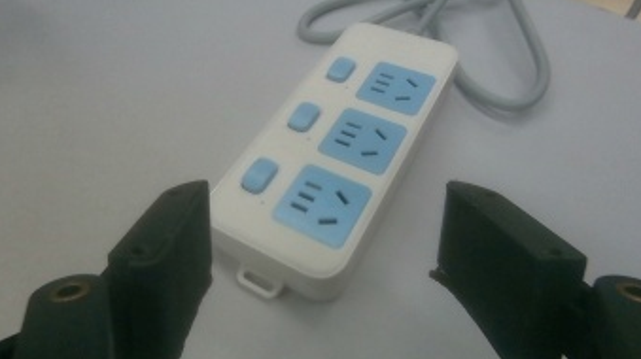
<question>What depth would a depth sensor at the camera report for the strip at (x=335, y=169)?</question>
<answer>~0.192 m</answer>
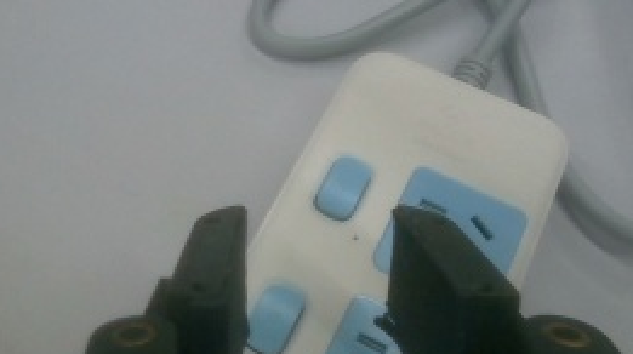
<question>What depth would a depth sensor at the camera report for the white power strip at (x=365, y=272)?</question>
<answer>~0.142 m</answer>
